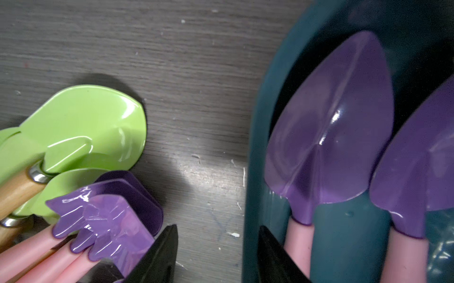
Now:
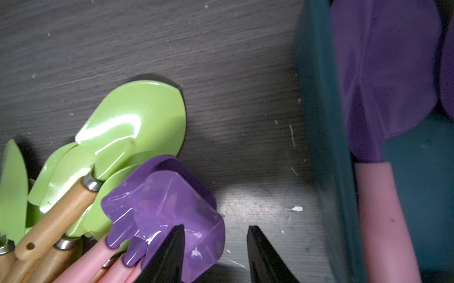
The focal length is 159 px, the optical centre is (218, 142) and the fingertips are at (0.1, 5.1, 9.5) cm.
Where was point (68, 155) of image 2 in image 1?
[12, 139]
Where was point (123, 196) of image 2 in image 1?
[69, 200]
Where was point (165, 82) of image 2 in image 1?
[127, 93]
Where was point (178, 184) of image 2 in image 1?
[124, 206]
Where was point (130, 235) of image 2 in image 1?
[79, 226]
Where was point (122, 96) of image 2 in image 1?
[76, 97]
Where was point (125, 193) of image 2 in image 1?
[73, 198]
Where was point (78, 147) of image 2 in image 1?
[22, 134]
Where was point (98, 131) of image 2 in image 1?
[48, 125]
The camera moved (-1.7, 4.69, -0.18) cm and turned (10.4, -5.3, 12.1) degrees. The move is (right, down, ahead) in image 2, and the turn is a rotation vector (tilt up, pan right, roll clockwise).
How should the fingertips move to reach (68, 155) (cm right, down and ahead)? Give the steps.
In image 1: (12, 139)
Lens distortion: small
Corrected for the turn = (12, 139) rotated by (-10.4, 5.3, -12.1) degrees = (47, 206)
Shift in y = 206 - 155 = 51 px
Pixels from centre = 206 - 142 = 64 px
Depth = (focal length · move down - pixels from centre · move ahead) / shift = (159 · 4.69 - 64 · (-0.18)) / 51 = (745.71 - (-11.52)) / 51 = 757.23 / 51 = 14.8 cm
Right of the camera = (x - centre x) · depth / focal length = (68 - 218) · 14.8 / 159 = -14.0 cm
Down from the camera = (y - centre y) · depth / focal length = (155 - 142) · 14.8 / 159 = 1.2 cm
Offset = (right, down, depth) - fingertips = (-14.0, 1.2, 14.8) - (0.1, 5.1, 9.5) = (-14.1, -3.9, 5.3) cm
Between the fingers? no
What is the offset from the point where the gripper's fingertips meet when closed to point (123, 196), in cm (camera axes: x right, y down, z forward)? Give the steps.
In image 1: (69, 200)
Lens distortion: small
Corrected for the turn = (69, 200) rotated by (-10.4, 5.3, -12.1) degrees = (99, 259)
Shift in y = 259 - 196 = 63 px
Pixels from centre = 259 - 142 = 117 px
Depth = (focal length · move down - pixels from centre · move ahead) / shift = (159 · 4.69 - 117 · (-0.18)) / 63 = (745.71 - (-21.06)) / 63 = 766.77 / 63 = 12.2 cm
Right of the camera ≈ -7.3 cm
Down from the camera ≈ 3.8 cm
Offset = (right, down, depth) - fingertips = (-7.3, 3.8, 12.2) - (0.1, 5.1, 9.5) = (-7.4, -1.3, 2.7) cm
Between the fingers? no
